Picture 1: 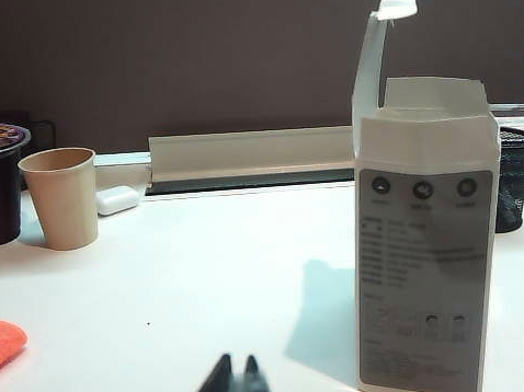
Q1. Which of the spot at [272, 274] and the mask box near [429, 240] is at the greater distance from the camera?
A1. the spot at [272, 274]

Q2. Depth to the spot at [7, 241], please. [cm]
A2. 56.4 centimetres

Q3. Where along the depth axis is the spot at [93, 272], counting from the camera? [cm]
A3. 49.7 centimetres

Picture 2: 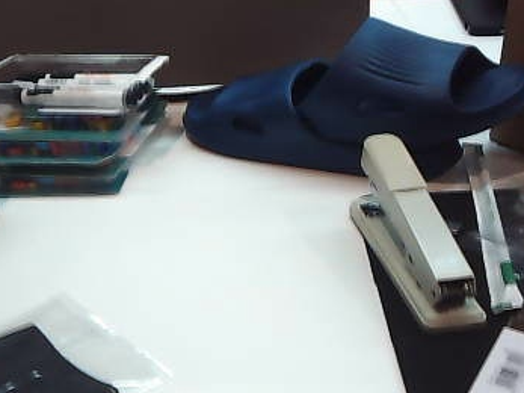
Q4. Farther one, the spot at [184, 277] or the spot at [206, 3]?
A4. the spot at [206, 3]

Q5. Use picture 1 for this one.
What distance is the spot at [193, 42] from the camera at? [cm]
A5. 71.3 centimetres

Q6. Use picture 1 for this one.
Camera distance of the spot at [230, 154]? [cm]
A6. 74.8 centimetres

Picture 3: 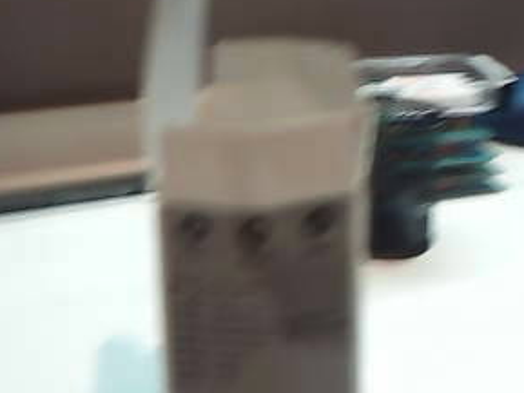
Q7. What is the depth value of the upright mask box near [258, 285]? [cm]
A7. 31.0 centimetres

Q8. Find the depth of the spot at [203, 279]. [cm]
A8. 31.1 centimetres

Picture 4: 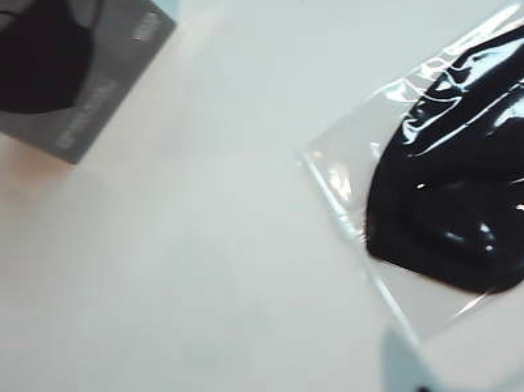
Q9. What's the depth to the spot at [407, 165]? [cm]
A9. 29.2 centimetres

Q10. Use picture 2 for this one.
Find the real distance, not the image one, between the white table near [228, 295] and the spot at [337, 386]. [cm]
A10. 10.7 centimetres

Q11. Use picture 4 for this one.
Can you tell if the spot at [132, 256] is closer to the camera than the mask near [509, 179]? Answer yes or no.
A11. no

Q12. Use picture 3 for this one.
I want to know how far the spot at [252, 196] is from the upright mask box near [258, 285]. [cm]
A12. 3.6 centimetres

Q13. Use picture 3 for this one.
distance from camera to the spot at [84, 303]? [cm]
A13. 55.1 centimetres

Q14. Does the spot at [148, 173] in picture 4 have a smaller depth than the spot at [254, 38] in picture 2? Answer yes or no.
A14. yes

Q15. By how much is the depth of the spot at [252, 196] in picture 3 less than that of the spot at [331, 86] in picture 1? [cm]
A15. 46.1 centimetres

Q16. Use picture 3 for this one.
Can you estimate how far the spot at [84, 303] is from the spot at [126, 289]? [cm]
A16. 3.0 centimetres

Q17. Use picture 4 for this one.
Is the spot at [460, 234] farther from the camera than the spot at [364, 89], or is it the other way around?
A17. the spot at [364, 89]

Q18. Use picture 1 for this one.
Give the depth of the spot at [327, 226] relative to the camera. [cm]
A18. 56.4 centimetres

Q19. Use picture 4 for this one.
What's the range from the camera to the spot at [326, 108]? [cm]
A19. 32.5 centimetres

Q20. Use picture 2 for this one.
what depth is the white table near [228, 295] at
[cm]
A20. 45.3 centimetres

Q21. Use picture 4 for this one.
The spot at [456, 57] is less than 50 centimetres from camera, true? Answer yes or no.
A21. yes

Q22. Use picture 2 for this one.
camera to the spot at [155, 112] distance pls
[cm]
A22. 71.1 centimetres

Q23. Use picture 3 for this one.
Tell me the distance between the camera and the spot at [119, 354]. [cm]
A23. 50.0 centimetres

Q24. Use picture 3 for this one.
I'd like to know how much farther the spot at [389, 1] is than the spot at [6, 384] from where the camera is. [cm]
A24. 37.2 centimetres

